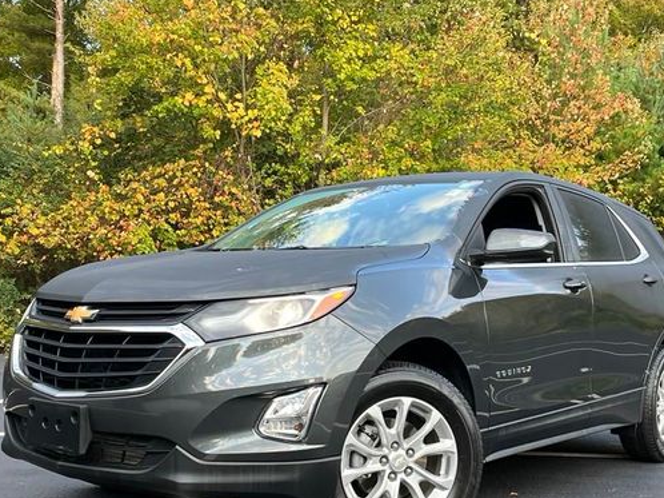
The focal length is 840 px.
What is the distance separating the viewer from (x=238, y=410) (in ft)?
10.7

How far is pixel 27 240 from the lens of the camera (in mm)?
13696

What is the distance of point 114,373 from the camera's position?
3405 millimetres

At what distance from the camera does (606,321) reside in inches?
192

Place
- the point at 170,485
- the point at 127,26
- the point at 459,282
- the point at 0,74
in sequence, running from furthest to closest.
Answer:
the point at 0,74 > the point at 127,26 > the point at 459,282 > the point at 170,485

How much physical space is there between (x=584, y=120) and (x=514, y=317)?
1372 cm

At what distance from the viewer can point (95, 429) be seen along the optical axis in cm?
338

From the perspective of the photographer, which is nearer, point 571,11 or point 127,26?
point 127,26

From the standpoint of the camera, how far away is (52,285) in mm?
3948

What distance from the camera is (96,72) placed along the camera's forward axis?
14.0 meters

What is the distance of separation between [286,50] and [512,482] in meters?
9.74

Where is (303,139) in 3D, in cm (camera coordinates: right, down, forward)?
(-45, -173, 1339)

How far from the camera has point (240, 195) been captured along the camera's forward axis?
13.3 metres

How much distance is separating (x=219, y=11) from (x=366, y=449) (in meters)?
10.1

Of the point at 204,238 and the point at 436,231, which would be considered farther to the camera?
the point at 204,238

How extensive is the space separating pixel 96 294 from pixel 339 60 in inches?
376

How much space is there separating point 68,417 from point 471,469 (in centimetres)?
176

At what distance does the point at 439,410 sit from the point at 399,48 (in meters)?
9.94

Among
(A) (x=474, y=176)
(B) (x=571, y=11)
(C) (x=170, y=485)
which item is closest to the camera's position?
(C) (x=170, y=485)

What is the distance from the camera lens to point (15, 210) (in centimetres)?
1424

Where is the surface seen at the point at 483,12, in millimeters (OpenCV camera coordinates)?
(2798, -4359, 15659)

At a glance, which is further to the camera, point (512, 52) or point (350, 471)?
point (512, 52)

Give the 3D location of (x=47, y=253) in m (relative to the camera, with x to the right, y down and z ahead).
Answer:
(-4.85, 0.07, 14.46)
